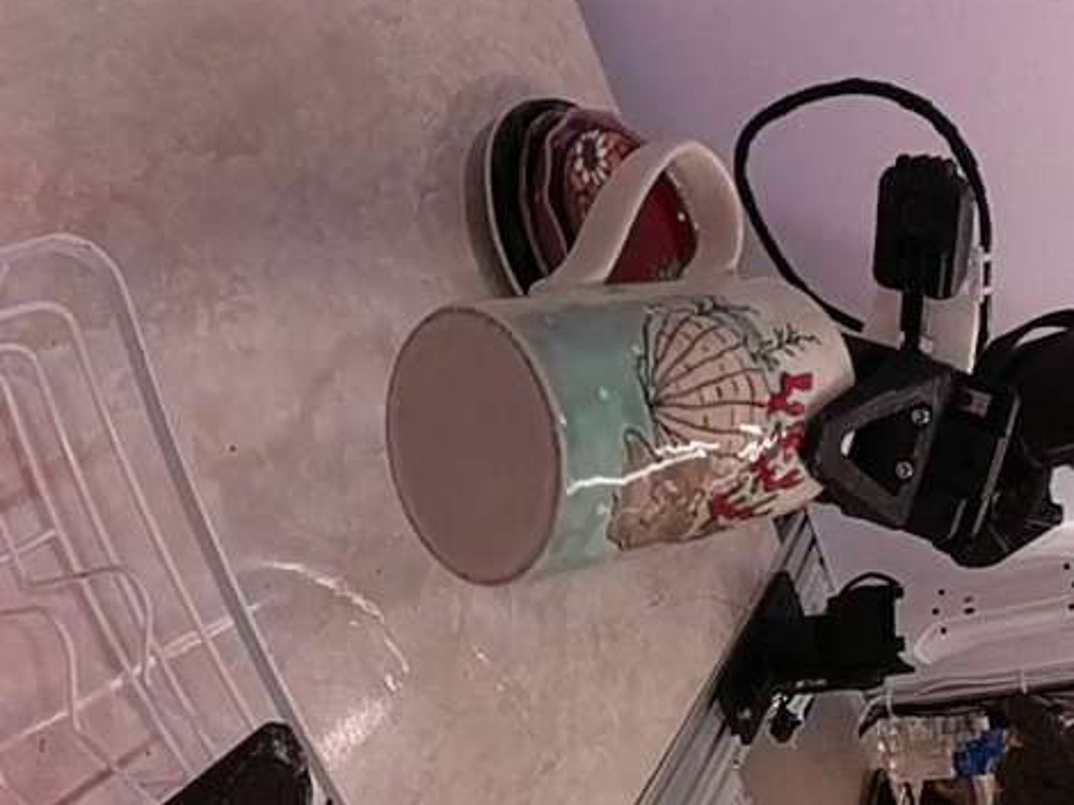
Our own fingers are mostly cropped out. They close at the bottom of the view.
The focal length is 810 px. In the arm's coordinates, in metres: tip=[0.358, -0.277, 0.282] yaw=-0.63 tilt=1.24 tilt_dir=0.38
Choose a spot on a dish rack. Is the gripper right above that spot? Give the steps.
Dish rack: pixel (87, 659)
Spot straight below the gripper: (34, 695)
Gap right in the image ≈ 0.021 m
Gap up in the image ≈ 0.018 m
Image right, in the arm's axes = (cos(yaw), sin(yaw)) = (cos(-0.63), sin(-0.63)) = (0.808, -0.589)
Image up, in the arm's axes = (-sin(yaw), cos(yaw)) = (0.589, 0.808)
Move = gap right × image right + gap up × image up = 0.021 × (0.808, -0.589) + 0.018 × (0.589, 0.808) = (0.028, 0.002) m
Target = tip + move = (0.358, -0.277) + (0.028, 0.002) = (0.386, -0.275) m
Distance to move = √(0.028² + 0.002²) = 0.028 m
Lined up (within 0.02 m)? 0.028 ≥ 0.02, so no
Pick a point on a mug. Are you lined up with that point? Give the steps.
Mug: pixel (581, 424)
Spot straight below the gripper: (34, 695)
Gap right in the image ≈ 0.048 m
Gap up in the image ≈ 0.077 m
Image right, in the arm's axes = (cos(yaw), sin(yaw)) = (cos(-0.63), sin(-0.63)) = (0.808, -0.589)
Image up, in the arm's axes = (-sin(yaw), cos(yaw)) = (0.589, 0.808)
Move = gap right × image right + gap up × image up = 0.048 × (0.808, -0.589) + 0.077 × (0.589, 0.808) = (0.084, 0.034) m
Target = tip + move = (0.358, -0.277) + (0.084, 0.034) = (0.442, -0.243) m
Distance to move = √(0.084² + 0.034²) = 0.091 m
Lined up (within 0.02 m)? 0.091 ≥ 0.02, so no
